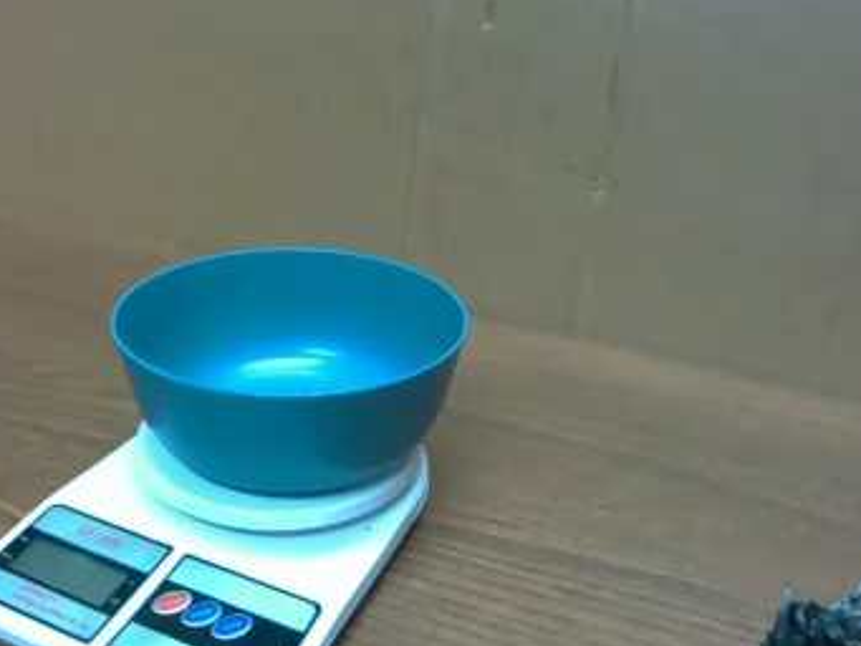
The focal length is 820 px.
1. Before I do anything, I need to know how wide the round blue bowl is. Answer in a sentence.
The estimated width of the round blue bowl is 13.7 cm.
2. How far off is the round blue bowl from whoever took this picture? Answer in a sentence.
The depth at the round blue bowl is 46.9 cm.
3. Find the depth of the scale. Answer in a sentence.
Looking through the camera, the scale is about 33.8 cm away.
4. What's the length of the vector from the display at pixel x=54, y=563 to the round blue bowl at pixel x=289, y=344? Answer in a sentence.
The display at pixel x=54, y=563 and the round blue bowl at pixel x=289, y=344 sit about 17.7 cm from each other.
